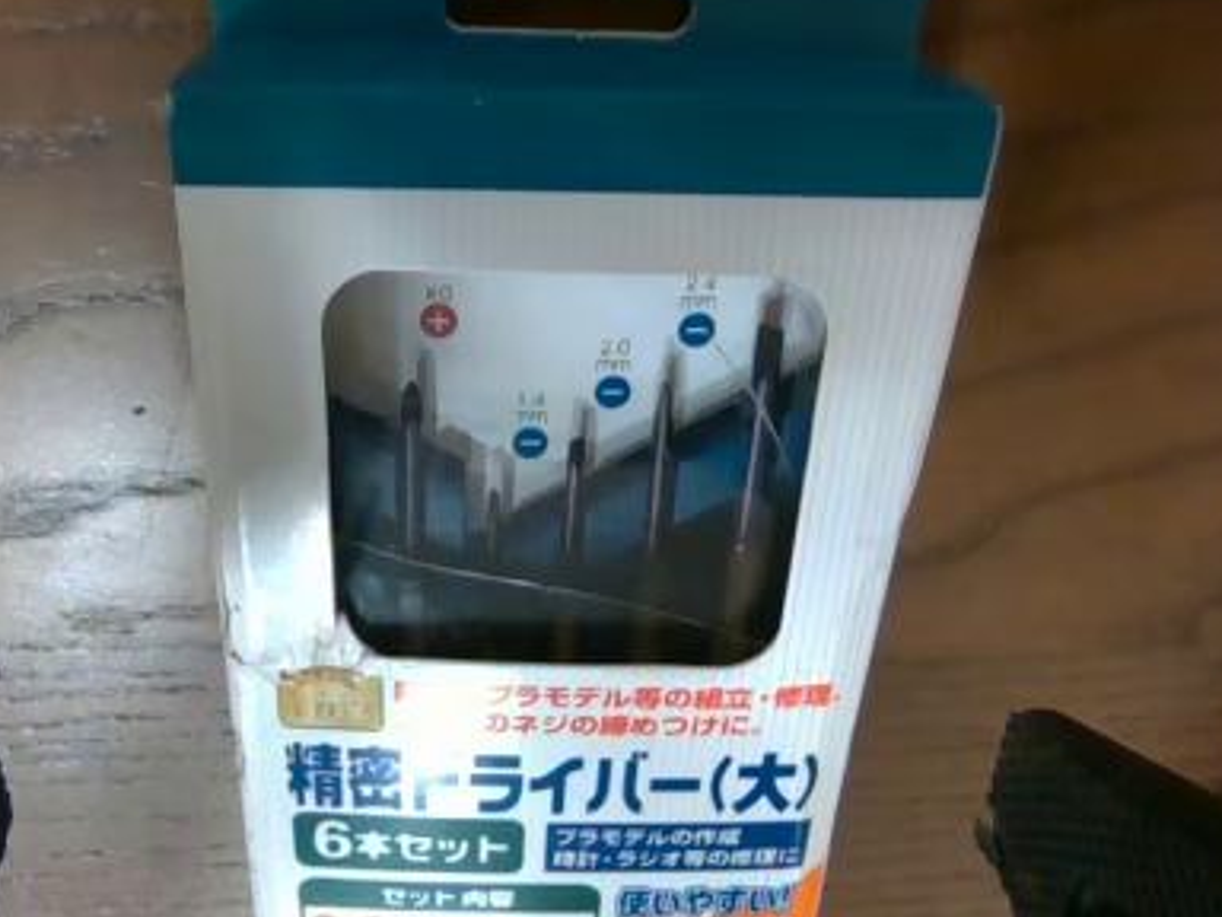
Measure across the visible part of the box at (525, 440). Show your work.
Actual size ≈ 7.4 cm
Opposite edges: (205, 440), (924, 440)
Apparent size = 924 − 205 = 719 px
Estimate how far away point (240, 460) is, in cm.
10.5
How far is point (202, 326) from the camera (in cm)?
9.9
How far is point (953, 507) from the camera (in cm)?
13.7
